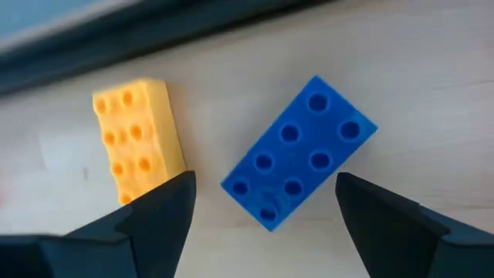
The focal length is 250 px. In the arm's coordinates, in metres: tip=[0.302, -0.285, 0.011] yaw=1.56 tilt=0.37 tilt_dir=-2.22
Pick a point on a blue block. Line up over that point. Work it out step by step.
Blue block: at (299, 151)
Spot straight below the gripper: (270, 179)
Gap right in the image ≈ 0.012 m
Gap up in the image ≈ 0.013 m
Image right, in the arm's axes = (cos(yaw), sin(yaw)) = (cos(1.56), sin(1.56)) = (0.011, 1.000)
Image up, in the arm's axes = (-sin(yaw), cos(yaw)) = (-1.000, 0.011)
Move = gap right × image right + gap up × image up = 0.012 × (0.011, 1.000) + 0.013 × (-1.000, 0.011) = (-0.013, 0.012) m
Target = tip + move = (0.302, -0.285) + (-0.013, 0.012) = (0.289, -0.273) m
Length of the move = √((-0.013)² + 0.012²) = 0.018 m
Lined up already (within 0.02 m)? 0.018 < 0.02, so yes
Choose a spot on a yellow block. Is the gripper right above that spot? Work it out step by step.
Yellow block: at (138, 139)
Spot straight below the gripper: (270, 179)
Gap right in the image ≈ -0.068 m
Gap up in the image ≈ 0.014 m
Image right, in the arm's axes = (cos(yaw), sin(yaw)) = (cos(1.56), sin(1.56)) = (0.011, 1.000)
Image up, in the arm's axes = (-sin(yaw), cos(yaw)) = (-1.000, 0.011)
Move = gap right × image right + gap up × image up = -0.068 × (0.011, 1.000) + 0.014 × (-1.000, 0.011) = (-0.015, -0.068) m
Target = tip + move = (0.302, -0.285) + (-0.015, -0.068) = (0.287, -0.353) m
Length of the move = √((-0.015)² + (-0.068)²) = 0.070 m
Lined up (within 0.02 m)? 0.070 ≥ 0.02, so no
